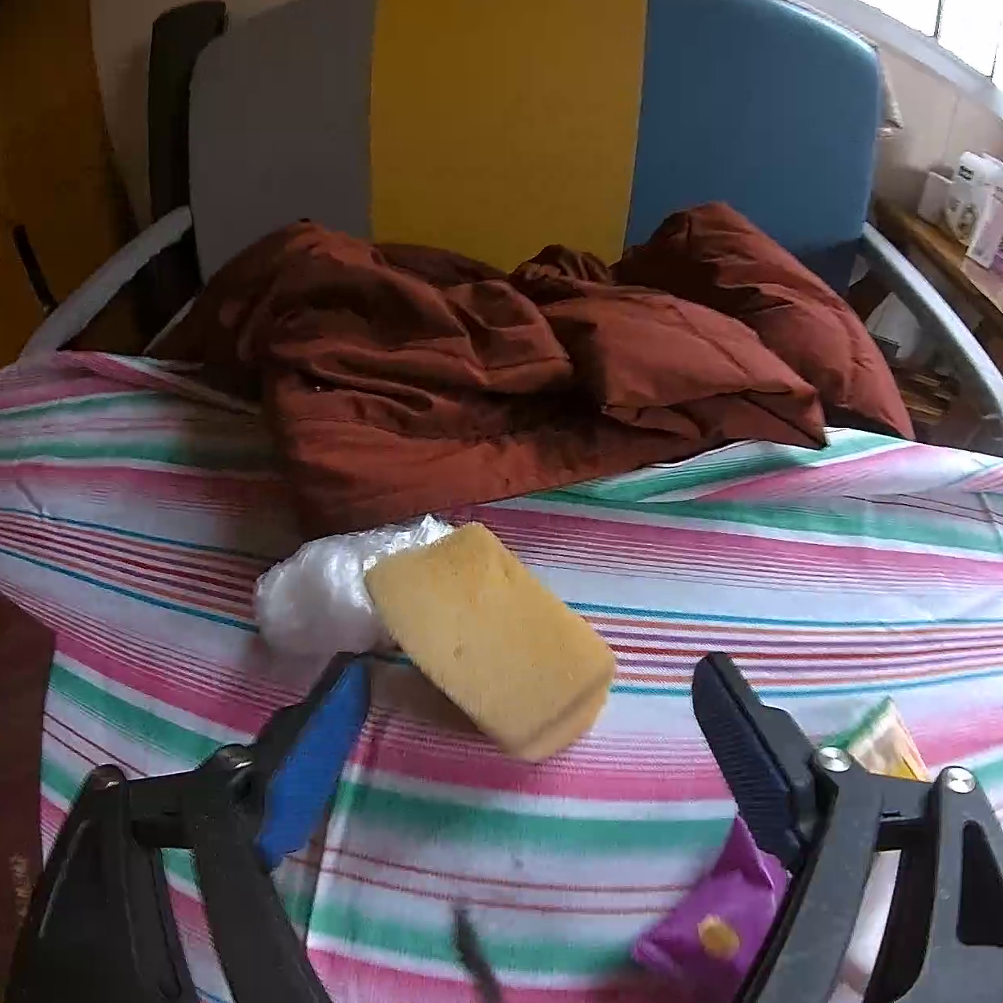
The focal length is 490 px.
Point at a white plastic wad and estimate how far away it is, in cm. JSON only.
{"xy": [317, 594], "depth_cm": 13.8}
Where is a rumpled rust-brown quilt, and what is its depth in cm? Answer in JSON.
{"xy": [525, 362], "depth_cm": 19.9}
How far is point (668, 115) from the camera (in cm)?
47.2
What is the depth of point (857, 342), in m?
0.357
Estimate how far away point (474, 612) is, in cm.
10.9
